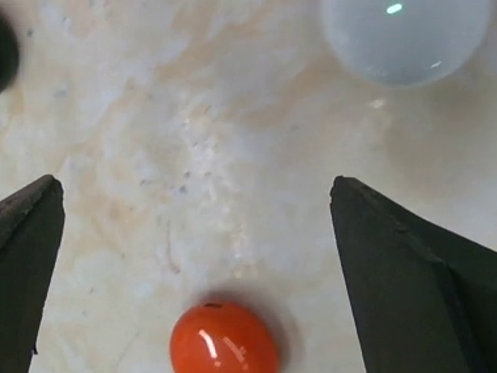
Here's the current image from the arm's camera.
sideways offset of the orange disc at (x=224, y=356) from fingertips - Right: 0.8 centimetres
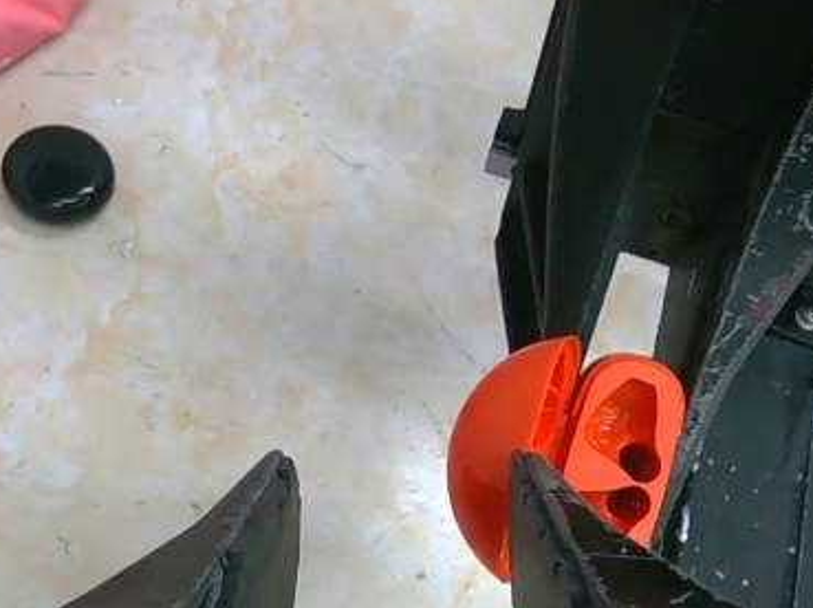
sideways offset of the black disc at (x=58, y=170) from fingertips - Left: 15.7 centimetres
